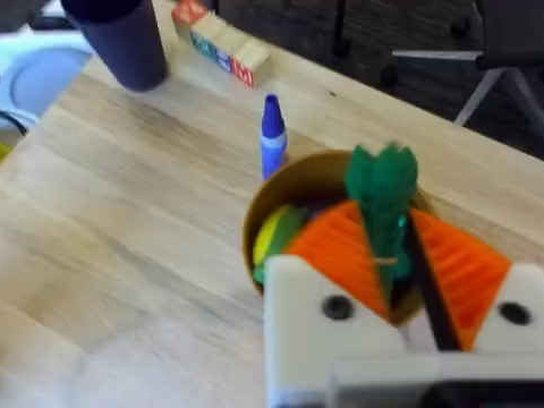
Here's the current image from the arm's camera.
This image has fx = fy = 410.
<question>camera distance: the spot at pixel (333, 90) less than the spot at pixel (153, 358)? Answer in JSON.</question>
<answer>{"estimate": false}</answer>
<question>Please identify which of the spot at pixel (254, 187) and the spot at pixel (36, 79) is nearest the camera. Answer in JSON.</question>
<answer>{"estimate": "spot at pixel (254, 187)"}</answer>
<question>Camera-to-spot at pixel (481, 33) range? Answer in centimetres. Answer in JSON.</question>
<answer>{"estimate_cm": 158.3}</answer>
